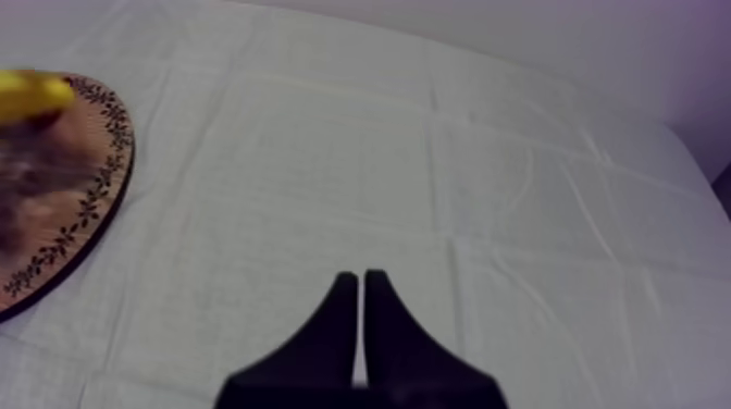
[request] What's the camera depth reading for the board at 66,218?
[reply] 0.273 m.
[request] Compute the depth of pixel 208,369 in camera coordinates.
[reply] 0.237 m.
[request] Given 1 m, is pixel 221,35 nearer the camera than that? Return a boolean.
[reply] True
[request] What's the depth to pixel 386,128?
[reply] 0.437 m.
